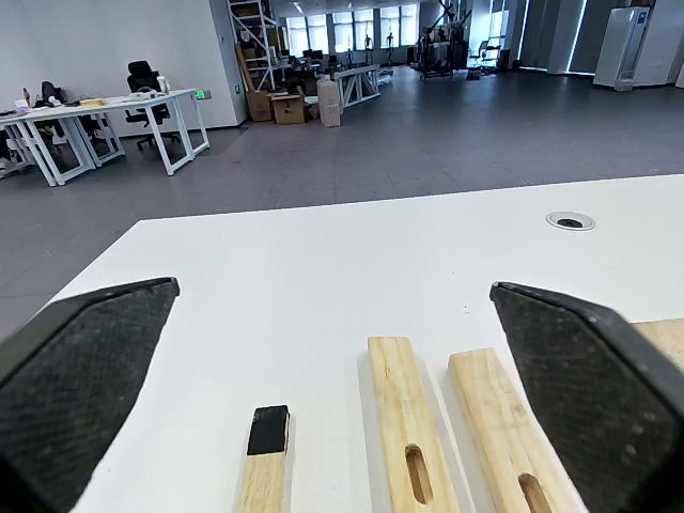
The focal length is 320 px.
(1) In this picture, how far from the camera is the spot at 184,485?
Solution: ~21.6 cm
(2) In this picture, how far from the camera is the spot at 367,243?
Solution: ~47.3 cm
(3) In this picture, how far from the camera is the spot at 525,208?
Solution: ~51.1 cm
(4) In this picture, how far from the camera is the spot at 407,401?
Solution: ~23.1 cm
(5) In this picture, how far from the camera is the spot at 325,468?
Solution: ~21.8 cm
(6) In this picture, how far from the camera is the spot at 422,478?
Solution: ~19.5 cm
